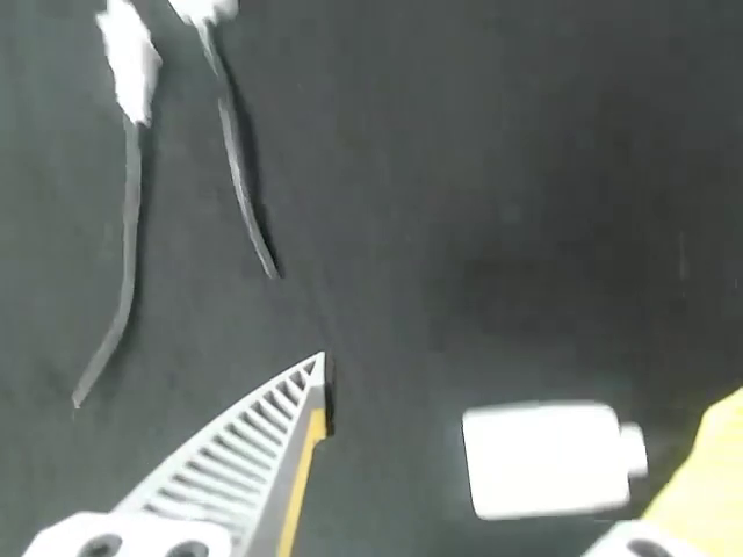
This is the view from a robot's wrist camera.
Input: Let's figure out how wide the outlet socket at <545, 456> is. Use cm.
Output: ~3.8 centimeters
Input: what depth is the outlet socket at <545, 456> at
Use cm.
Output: ~18.8 centimeters
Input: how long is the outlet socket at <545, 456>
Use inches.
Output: ~2.4 inches
